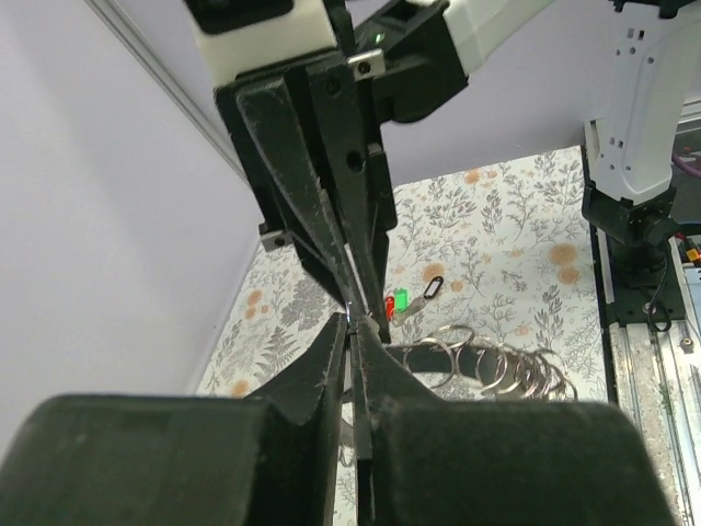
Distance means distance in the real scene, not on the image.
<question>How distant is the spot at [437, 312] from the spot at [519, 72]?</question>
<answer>Approximately 43.7 centimetres.</answer>
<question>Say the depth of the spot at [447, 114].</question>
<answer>The camera is 81.8 centimetres from the spot at [447, 114].</answer>
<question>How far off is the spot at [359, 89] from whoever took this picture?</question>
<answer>The camera is 20.7 centimetres from the spot at [359, 89].</answer>
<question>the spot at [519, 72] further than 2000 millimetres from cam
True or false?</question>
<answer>false</answer>
